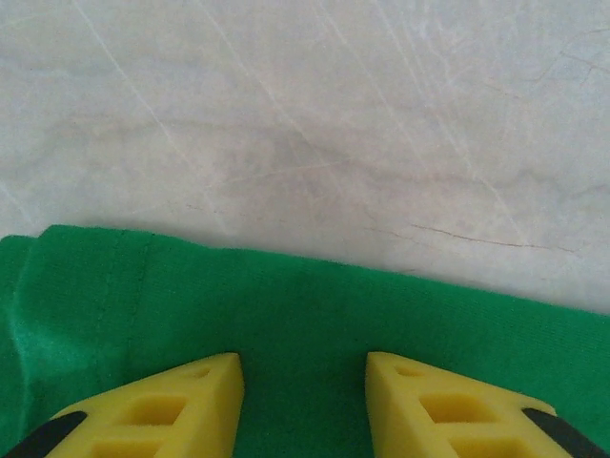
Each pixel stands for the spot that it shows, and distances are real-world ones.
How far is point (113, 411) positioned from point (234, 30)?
0.08 m

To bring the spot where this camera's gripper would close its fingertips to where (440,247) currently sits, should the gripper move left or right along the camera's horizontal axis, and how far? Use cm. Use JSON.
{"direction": "right", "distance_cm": 3.4}

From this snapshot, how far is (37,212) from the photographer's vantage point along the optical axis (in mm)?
86

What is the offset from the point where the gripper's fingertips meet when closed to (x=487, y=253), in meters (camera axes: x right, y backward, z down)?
(0.046, 0.000, -0.029)

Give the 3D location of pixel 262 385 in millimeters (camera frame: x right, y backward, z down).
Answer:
(-9, -91, 38)

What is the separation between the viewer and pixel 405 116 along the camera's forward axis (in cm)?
8.7

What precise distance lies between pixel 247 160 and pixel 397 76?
40mm

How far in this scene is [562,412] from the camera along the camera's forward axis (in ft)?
0.30

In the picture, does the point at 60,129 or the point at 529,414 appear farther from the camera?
the point at 60,129

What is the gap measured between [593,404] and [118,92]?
13.6cm

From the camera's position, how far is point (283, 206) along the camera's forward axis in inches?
3.50

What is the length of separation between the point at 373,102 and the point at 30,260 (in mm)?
87

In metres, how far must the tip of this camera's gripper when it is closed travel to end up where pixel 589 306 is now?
0.08

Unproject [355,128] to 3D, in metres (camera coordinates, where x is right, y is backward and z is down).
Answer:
(0.013, -0.087, -0.024)

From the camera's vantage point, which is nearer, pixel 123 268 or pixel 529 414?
pixel 529 414

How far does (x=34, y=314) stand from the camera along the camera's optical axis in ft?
0.28

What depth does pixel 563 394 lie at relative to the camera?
0.301 ft

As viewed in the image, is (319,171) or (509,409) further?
(319,171)

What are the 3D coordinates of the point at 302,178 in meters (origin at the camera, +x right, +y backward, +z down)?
(0.001, -0.088, -0.012)

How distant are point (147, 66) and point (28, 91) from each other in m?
0.03

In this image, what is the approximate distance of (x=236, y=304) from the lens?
0.09 meters

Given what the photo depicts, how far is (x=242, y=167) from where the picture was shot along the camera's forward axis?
0.286 ft

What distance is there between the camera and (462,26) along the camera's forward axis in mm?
85

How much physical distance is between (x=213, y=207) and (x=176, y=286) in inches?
0.80
